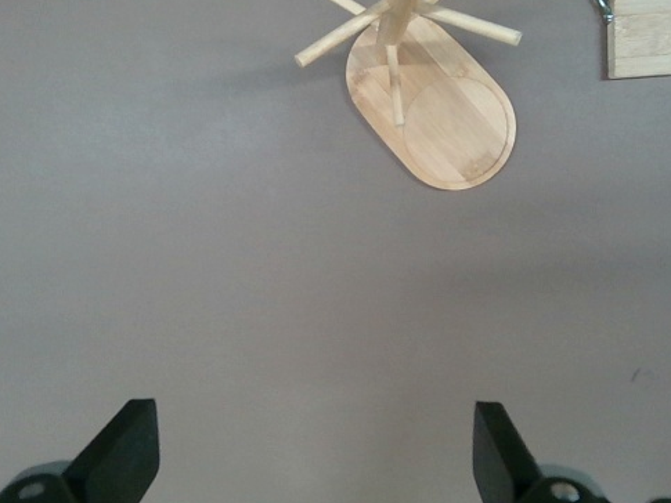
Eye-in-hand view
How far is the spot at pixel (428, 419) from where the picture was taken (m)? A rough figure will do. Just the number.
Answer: 0.68
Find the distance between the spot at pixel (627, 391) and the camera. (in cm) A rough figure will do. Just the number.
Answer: 66
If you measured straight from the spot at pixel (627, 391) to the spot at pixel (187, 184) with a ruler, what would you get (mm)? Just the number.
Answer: 594
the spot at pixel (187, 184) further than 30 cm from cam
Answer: Yes
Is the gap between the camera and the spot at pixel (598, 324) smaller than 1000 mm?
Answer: Yes
